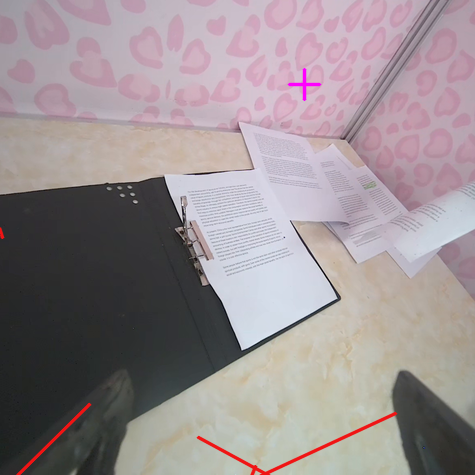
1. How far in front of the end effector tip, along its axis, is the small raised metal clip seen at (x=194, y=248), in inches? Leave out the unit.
12.0
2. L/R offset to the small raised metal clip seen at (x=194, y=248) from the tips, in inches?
left 3.8
